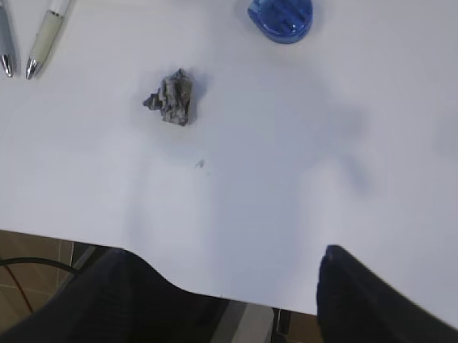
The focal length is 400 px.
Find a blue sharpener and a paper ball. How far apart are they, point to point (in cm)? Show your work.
Blue sharpener: at (280, 14), depth: about 26.2 cm
Paper ball: at (173, 98), depth: about 27.4 cm
Offset across the image: about 8.9 cm
Depth offset = 27.4 - 26.2 = 1.2 cm
Distance = sqrt(offset across the image^2 + depth offset^2) = sqrt(8.9^2 + 1.2^2) = 9.0 cm
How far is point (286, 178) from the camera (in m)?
0.281
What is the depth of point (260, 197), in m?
0.286
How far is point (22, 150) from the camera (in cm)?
32.1
